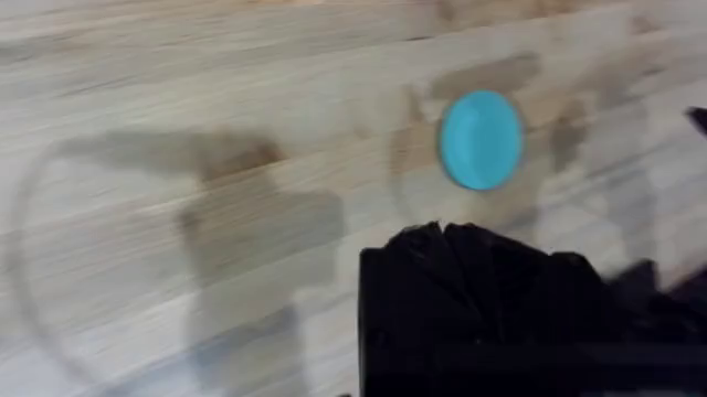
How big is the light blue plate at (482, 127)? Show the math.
Physical size ≈ 11.4 cm
Opposite edges: (481, 90), (481, 189)
Size in the image = 189 - 90 = 99 px
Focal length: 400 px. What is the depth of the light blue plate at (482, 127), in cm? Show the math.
Distance = focal length × physical size / size in the image = 400 × 11.4 / 99 = 46.1 cm
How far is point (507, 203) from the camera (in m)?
0.501
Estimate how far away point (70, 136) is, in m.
0.319
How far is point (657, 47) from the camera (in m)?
0.591
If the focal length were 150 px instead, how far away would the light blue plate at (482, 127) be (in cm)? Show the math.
Distance = focal length × physical size / size in the image = 150 × 11.4 / 99 = 17.3 cm
